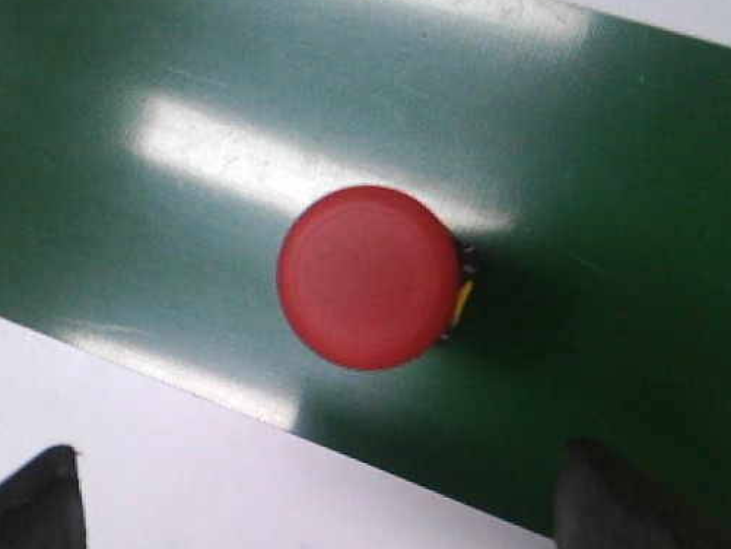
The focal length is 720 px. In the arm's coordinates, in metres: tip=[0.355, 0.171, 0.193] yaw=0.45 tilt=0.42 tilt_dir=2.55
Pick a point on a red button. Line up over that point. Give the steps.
Red button: pixel (368, 259)
Spot straight below the gripper: (409, 404)
Offset right in the picture ~ 0.003 m
Offset up in the picture ~ 0.039 m
Picture right, in the arm's axes = (cos(yaw), sin(yaw)) = (cos(0.45), sin(0.45)) = (0.900, 0.435)
Picture up, in the arm's axes = (-sin(yaw), cos(yaw)) = (-0.435, 0.900)
Move = offset right * picture right + offset up * picture up = 0.003 * (0.900, 0.435) + 0.039 * (-0.435, 0.900) = (-0.014, 0.036) m
New position = tip + move = (0.355, 0.171) + (-0.014, 0.036) = (0.341, 0.207) m
Length of the move = sqrt((-0.014)**2 + 0.036**2) = 0.039 m
Lined up to begin with (within 0.02 m)? 0.039 >= 0.02, so no
